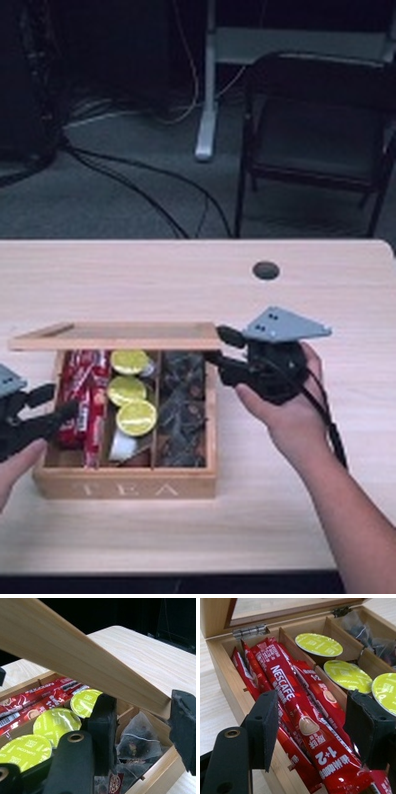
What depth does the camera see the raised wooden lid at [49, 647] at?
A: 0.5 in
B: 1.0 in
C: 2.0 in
C: 2.0 in
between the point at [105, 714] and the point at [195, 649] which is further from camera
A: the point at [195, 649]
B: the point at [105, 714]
A: the point at [195, 649]
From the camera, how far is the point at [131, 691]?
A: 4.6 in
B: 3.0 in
B: 3.0 in
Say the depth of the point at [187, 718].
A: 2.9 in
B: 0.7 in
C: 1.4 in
A: 2.9 in
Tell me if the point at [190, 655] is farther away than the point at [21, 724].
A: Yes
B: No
A: Yes
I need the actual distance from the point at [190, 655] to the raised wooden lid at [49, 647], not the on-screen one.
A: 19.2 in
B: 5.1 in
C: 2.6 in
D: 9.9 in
A: 19.2 in
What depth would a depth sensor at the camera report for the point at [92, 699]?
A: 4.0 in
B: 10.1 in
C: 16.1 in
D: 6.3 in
B: 10.1 in
